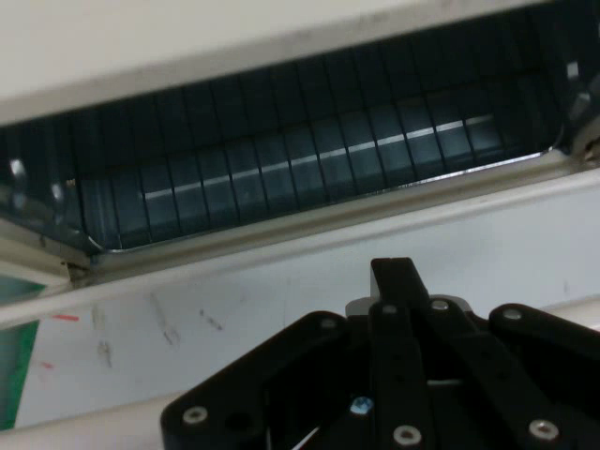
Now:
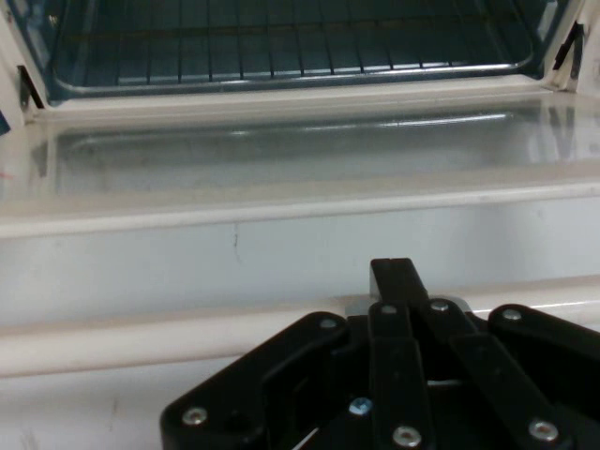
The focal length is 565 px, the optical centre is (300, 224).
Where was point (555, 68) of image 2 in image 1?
[586, 149]
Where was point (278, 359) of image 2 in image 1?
on the gripper
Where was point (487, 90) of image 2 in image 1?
[513, 174]
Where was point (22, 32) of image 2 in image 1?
[55, 239]
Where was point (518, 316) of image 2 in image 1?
on the gripper
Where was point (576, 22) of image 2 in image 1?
out of view
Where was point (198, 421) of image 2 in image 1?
on the gripper
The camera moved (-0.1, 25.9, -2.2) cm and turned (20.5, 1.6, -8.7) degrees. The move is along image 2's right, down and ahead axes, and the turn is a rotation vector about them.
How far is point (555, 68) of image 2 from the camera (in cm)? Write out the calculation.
Match in image 1: (586, 149)
Lens distortion: small
With the camera's turn undone = (586, 149) rotated by (-20.5, -1.6, 8.7) degrees = (567, 397)
Parallax in y = 397 - 68 = 329 px
Pixels from centre = 397 - 224 = 173 px
Depth = (focal length · move down - pixels from centre · move ahead) / parallax = (565 · 25.9 - 173 · (-2.2)) / 329 = (14633.5 - (-380.6)) / 329 = 15014.1 / 329 = 45.6 cm
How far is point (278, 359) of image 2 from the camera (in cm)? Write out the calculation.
Match in image 1: it moves with the camera, so can't triangulate
Depth by eye ≈ 12.6 cm
